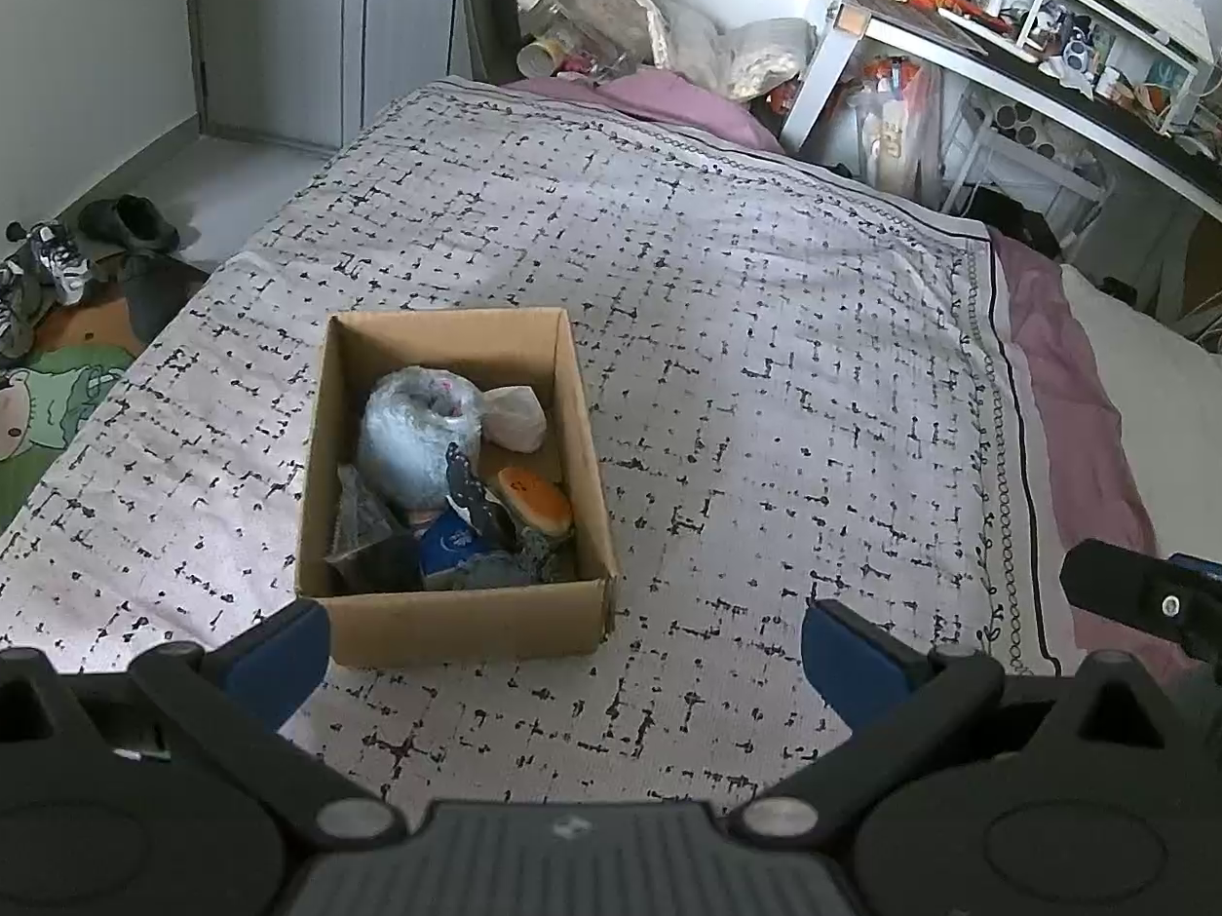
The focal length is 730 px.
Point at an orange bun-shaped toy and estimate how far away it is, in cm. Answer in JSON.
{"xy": [539, 501], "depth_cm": 42.8}
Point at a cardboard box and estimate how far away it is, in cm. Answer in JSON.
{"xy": [458, 620], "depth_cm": 33.6}
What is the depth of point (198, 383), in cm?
49.4
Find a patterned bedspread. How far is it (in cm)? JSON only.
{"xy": [772, 329], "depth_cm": 60.9}
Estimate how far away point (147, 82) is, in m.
1.367
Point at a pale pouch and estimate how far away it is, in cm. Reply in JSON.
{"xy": [515, 415], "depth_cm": 46.2}
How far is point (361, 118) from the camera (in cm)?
151.5
